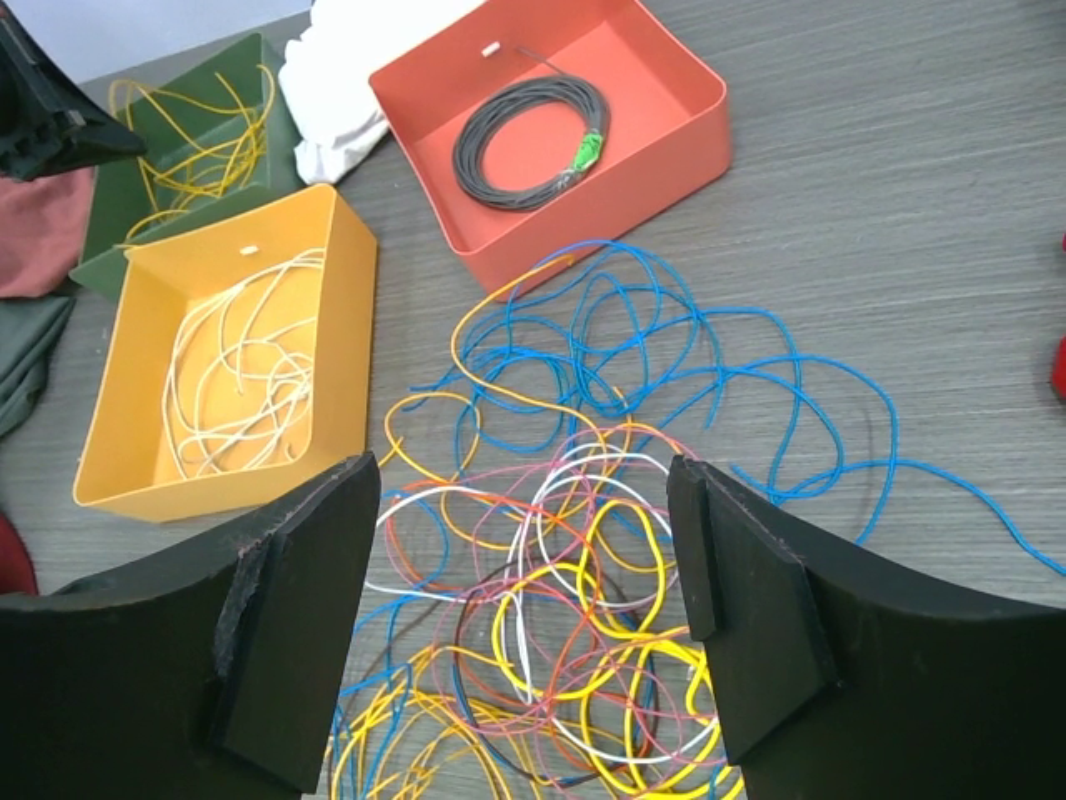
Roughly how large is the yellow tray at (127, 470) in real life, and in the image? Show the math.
Physical size ≈ 20.4 cm
Edge pixels: (216, 510), (236, 217)
Size in pixels = √((236 - 216)² + (510 - 217)²) = 294 px
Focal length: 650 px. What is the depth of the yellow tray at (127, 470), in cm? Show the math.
Distance = focal length · physical size / size in pixels = 650 · 20.4 / 294 = 45.1 cm
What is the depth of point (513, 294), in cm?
41.0
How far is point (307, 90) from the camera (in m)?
0.522
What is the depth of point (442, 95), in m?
0.500
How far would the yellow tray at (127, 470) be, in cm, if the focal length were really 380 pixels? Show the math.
Distance = focal length · physical size / size in pixels = 380 · 20.4 / 294 = 26.4 cm
